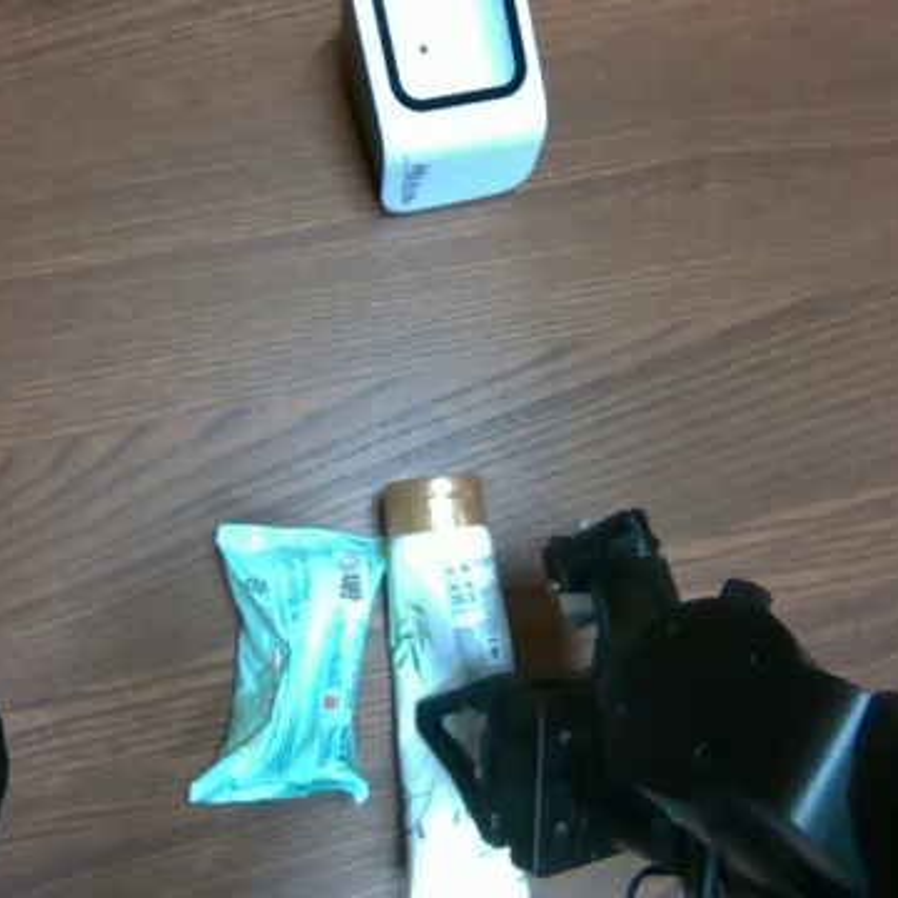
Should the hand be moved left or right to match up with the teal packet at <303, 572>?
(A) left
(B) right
(A)

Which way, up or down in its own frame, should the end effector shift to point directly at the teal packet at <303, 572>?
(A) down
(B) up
(A)

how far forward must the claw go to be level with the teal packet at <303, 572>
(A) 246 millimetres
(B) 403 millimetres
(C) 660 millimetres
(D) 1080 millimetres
(A)

